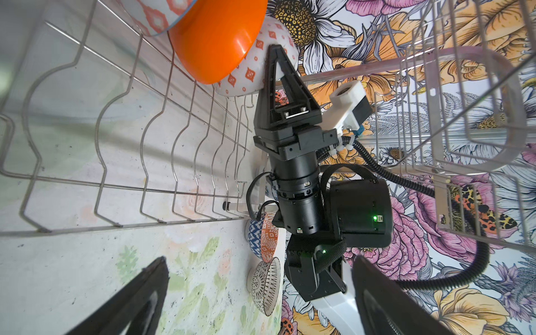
Operator: Are my fingertips within 800 mm of the orange-red patterned bowl @ (268, 237)?
A: Yes
B: No
Robot: A
Operator: Give the sideways, vertical and forward/back distances from the fingertips to the plain orange bowl @ (215, 41).
A: left 37 mm, up 101 mm, forward 125 mm
B: left 37 mm, down 101 mm, forward 125 mm
C: right 37 mm, up 101 mm, forward 125 mm
D: right 37 mm, down 101 mm, forward 125 mm
Robot: A
